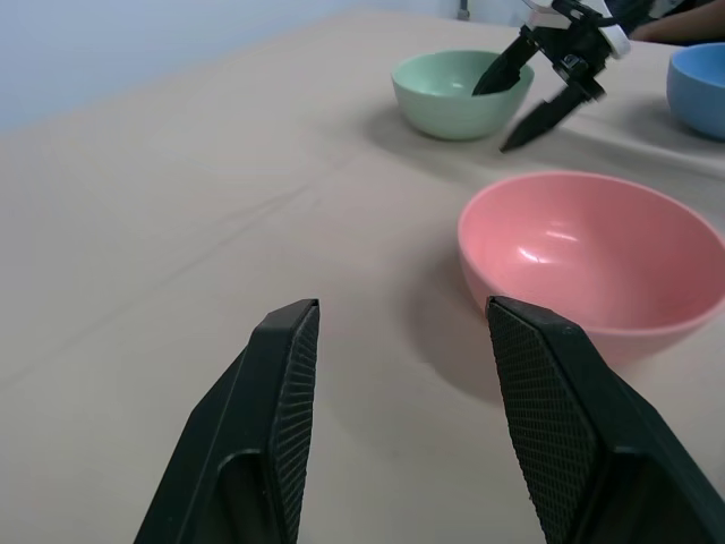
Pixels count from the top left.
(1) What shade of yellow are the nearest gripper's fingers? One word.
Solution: Black.
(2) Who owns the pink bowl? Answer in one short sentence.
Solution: I can't tell who owns it from the photo.
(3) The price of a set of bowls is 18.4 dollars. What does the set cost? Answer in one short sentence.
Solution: The set costs 18.4 dollars.
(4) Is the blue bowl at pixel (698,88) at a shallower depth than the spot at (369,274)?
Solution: Nope
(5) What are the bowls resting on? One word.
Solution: Table.
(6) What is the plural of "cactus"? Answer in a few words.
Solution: Cacti or cactuses.
